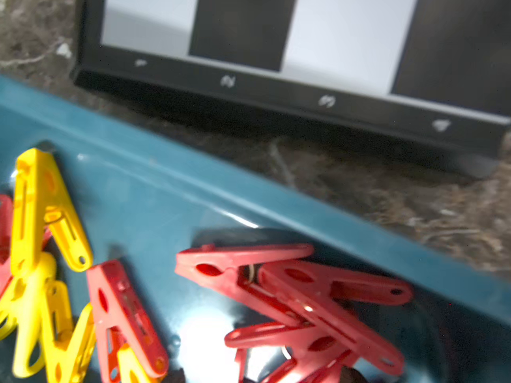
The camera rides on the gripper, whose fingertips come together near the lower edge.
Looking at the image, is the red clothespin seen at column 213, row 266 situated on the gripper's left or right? Aligning the TCP with the red clothespin seen at column 213, row 266 requires a shift to the left.
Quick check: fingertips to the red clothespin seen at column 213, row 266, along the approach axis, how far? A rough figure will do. The remaining forward travel before the fingers are even with the red clothespin seen at column 213, row 266 is 3 centimetres.
